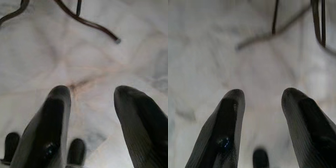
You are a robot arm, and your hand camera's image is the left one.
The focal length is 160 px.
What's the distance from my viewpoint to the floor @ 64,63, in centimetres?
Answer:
Around 74.8 centimetres.
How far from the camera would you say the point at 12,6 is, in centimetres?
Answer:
It's roughly 83.9 centimetres from the lens.
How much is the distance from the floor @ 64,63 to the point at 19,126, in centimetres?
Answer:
Estimated: 35.1 centimetres.
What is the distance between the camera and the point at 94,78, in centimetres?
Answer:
Estimated at 71.4 centimetres.
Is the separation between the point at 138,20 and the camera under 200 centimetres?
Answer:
yes
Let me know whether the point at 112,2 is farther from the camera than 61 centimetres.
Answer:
yes
